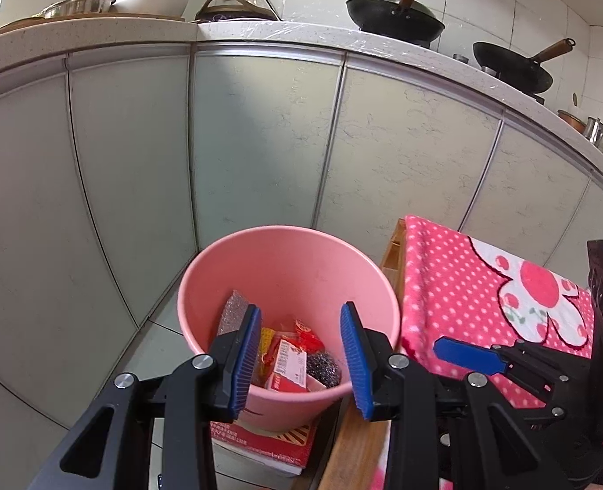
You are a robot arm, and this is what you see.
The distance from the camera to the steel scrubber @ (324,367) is 36.6 cm.
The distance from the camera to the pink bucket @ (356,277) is 32.7 cm.
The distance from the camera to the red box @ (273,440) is 32.0 cm.
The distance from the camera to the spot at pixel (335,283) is 35.8 cm.
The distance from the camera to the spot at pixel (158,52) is 39.6 cm.
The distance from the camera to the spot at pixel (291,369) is 29.1 cm.
